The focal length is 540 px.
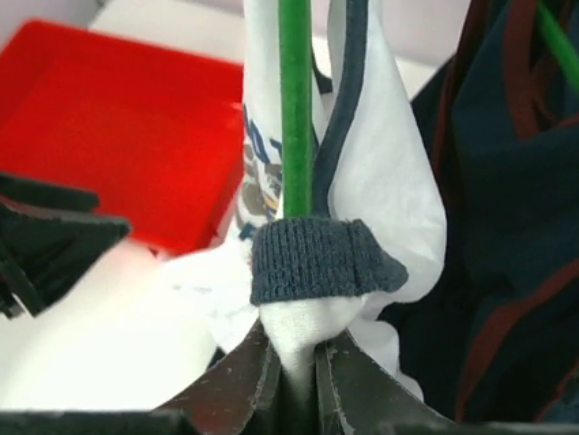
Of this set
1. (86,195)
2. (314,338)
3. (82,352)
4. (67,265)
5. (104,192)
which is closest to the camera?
(314,338)

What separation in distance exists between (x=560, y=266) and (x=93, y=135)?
0.713 meters

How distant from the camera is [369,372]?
0.088 m

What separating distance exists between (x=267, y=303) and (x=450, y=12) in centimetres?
72.4

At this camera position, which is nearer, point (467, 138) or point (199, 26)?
point (467, 138)

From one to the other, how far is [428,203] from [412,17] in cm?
69.0

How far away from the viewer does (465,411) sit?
0.366 metres

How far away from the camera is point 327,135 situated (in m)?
0.134

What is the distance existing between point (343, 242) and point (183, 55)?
0.728 m

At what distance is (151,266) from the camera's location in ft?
2.333

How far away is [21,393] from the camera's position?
65.3 cm

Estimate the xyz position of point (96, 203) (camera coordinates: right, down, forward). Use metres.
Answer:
(-0.149, -0.010, 0.418)

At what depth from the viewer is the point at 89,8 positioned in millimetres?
1036

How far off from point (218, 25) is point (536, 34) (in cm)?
67.2

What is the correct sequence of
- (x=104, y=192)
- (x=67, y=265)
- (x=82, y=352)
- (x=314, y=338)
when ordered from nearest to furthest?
1. (x=314, y=338)
2. (x=67, y=265)
3. (x=82, y=352)
4. (x=104, y=192)

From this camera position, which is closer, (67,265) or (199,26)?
(67,265)

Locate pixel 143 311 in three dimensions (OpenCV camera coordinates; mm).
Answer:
(-184, 119, 683)

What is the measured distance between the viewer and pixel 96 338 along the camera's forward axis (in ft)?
2.212

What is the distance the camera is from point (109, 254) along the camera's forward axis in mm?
727

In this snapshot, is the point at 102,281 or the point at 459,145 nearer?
the point at 459,145

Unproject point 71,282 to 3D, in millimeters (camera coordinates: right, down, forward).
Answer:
(-144, 43, 358)

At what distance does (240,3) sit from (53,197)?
630 millimetres

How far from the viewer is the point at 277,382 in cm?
8.7
